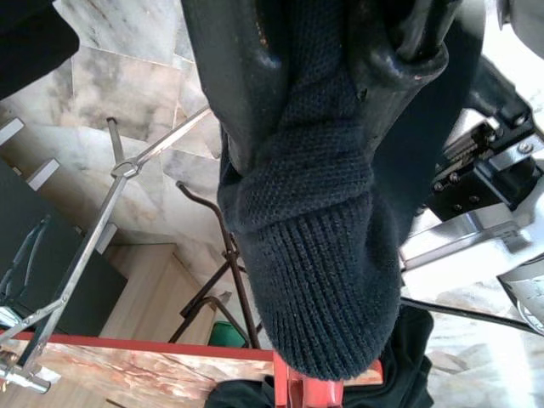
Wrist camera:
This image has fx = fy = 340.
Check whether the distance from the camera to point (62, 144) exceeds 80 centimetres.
Yes.
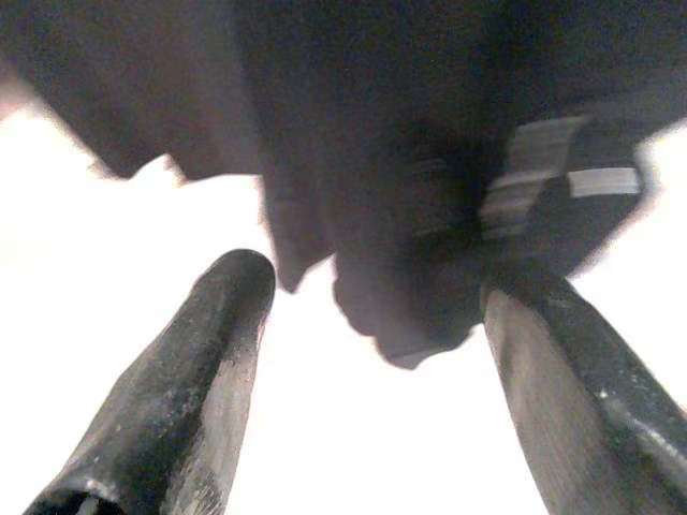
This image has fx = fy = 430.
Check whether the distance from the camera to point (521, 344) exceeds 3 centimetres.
Yes.
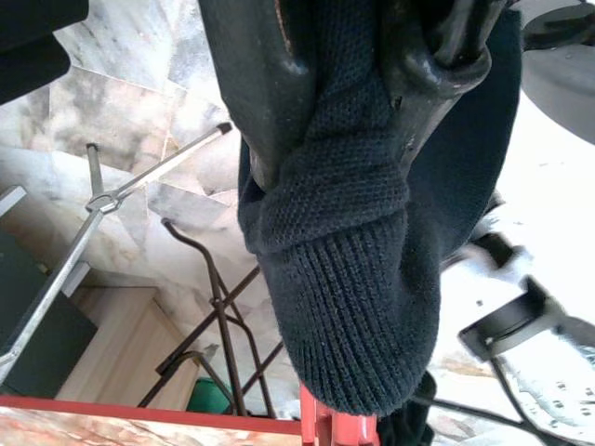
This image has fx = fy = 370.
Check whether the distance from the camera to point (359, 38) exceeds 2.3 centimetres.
Yes.
